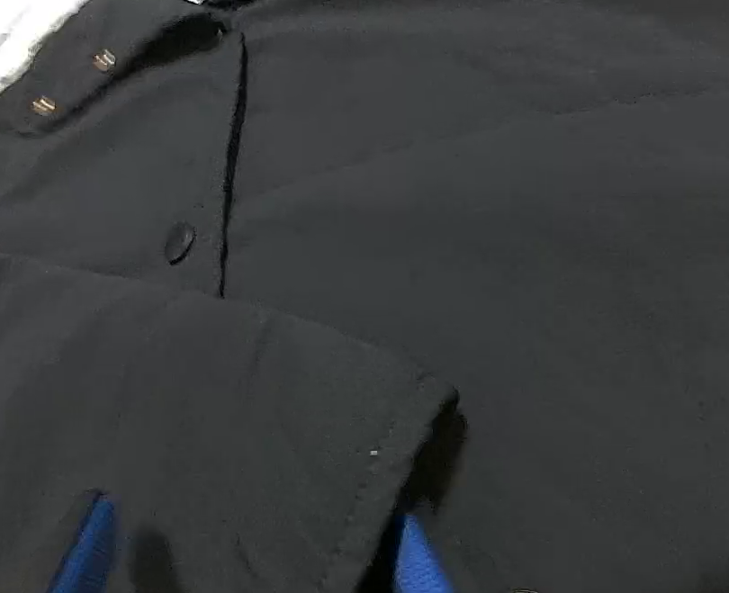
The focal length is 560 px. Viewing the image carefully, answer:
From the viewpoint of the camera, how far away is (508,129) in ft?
0.58

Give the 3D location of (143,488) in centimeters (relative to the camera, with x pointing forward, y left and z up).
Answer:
(12.4, 5.4, -4.8)

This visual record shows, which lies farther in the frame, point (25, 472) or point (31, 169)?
point (31, 169)

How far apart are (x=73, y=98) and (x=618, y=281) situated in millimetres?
291

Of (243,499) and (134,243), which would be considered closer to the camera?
(243,499)

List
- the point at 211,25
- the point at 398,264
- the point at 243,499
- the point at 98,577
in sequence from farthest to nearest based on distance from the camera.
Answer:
1. the point at 211,25
2. the point at 398,264
3. the point at 243,499
4. the point at 98,577

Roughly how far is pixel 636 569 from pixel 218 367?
11.3 cm

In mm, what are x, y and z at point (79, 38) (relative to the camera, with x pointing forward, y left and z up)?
(297, 173, 173)

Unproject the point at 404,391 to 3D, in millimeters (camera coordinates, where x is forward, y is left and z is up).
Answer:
(115, -9, -20)

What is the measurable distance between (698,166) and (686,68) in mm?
45

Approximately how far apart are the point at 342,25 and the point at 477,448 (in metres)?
0.19

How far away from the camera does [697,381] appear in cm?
12.0

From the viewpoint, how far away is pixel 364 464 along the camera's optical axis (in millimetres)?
110

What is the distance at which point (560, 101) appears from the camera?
174mm

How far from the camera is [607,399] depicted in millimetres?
127

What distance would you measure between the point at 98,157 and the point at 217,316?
164 mm

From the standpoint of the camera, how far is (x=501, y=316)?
0.15 meters

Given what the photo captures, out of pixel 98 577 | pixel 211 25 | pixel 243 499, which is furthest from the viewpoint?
pixel 211 25

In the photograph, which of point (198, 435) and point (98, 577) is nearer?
point (98, 577)

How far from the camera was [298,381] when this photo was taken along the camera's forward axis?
12.4 centimetres

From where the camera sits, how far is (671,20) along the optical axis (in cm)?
17.0

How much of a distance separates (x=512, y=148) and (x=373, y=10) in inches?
4.06

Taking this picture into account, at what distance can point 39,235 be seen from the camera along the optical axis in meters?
0.24
